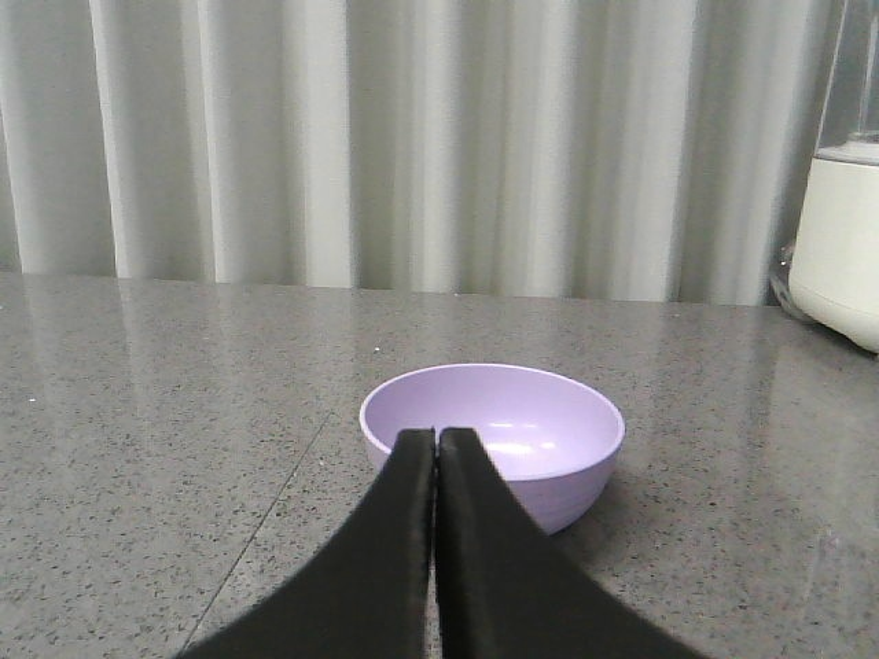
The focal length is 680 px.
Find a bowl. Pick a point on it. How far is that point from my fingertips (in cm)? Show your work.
Where the fingertips would meet: pixel (439, 477), depth ≈ 12.0 cm
Bowl: pixel (551, 433), depth ≈ 38.6 cm
Forward = object depth - fingertip depth = 38.6 - 12.0 = 26.6 cm
Right of the fingertips ≈ 6.3 cm
Down from the fingertips ≈ 4.1 cm
Straight-line distance = √(forward² + right² + down²) = √(26.6² + 6.3² + 4.1²) = 27.6 cm
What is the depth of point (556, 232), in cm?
75.9
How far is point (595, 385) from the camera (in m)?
0.53
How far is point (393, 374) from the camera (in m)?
0.55
